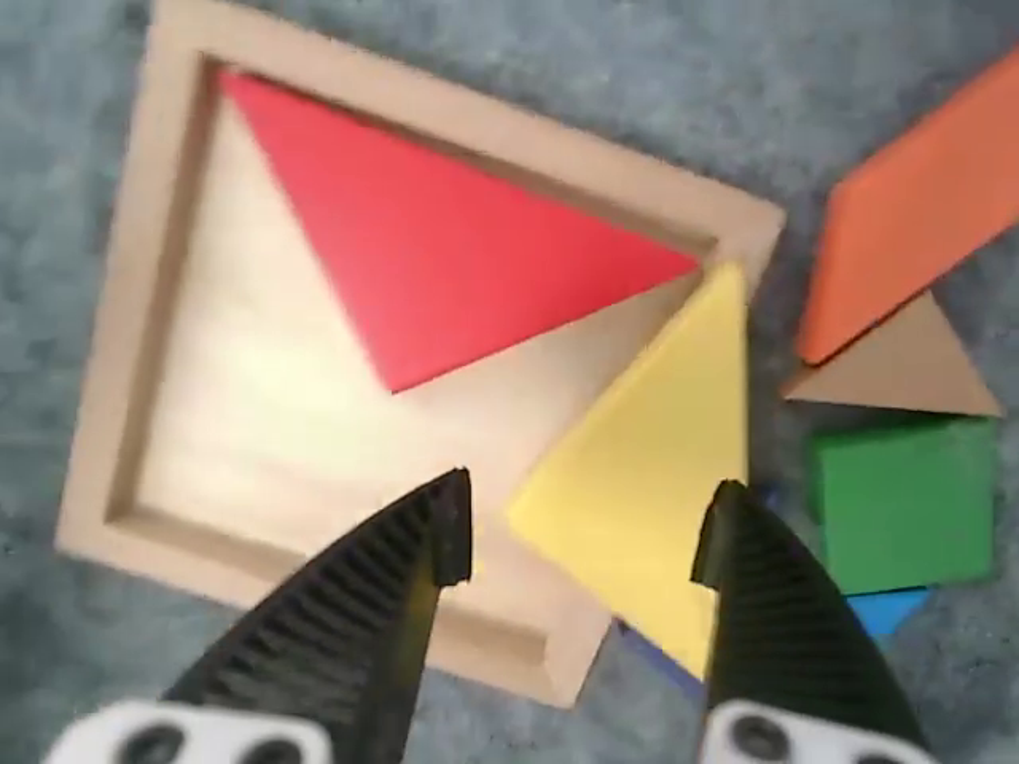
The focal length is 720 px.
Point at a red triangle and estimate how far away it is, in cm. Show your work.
Location: (446, 239)
Opposite edges: (374, 370), (463, 160)
Apparent span = √((463 - 374)² + (370 - 160)²) = 228 px
Physical span ≈ 4.6 cm
Distance from the camera = focal length · physical span / apparent span = 720 · 4.6 / 228 = 14.5 cm
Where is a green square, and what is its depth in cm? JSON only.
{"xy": [900, 502], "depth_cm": 15.4}
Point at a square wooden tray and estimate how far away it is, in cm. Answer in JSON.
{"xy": [152, 303], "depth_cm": 15.3}
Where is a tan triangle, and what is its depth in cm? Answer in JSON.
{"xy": [900, 370], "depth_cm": 14.7}
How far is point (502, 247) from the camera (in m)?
0.143
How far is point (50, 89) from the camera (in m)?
0.149
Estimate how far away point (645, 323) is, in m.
0.153
